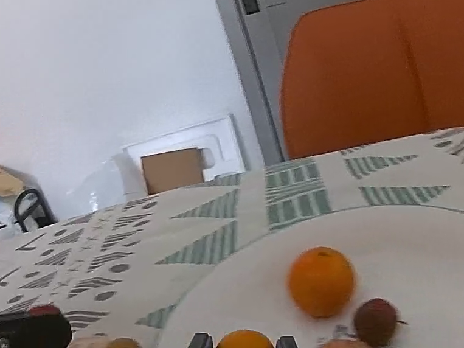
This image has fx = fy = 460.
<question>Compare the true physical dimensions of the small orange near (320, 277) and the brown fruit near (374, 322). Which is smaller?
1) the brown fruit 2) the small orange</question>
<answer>1</answer>
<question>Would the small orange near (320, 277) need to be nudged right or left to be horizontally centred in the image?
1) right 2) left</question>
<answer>2</answer>
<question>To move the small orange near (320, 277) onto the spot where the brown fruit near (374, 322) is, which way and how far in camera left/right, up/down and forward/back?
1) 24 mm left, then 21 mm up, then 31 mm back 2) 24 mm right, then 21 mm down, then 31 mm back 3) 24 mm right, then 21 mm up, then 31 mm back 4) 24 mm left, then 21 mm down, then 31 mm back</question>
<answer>2</answer>
